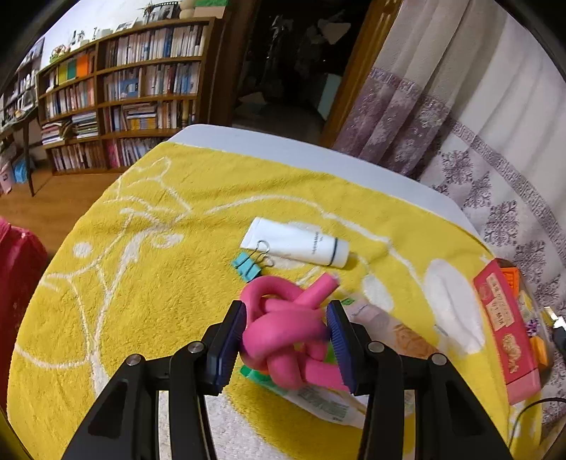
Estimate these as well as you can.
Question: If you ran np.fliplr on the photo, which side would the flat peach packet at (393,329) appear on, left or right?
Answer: left

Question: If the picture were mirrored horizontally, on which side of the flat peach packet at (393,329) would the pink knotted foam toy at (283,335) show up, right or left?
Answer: right

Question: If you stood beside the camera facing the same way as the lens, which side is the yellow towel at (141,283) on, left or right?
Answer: left

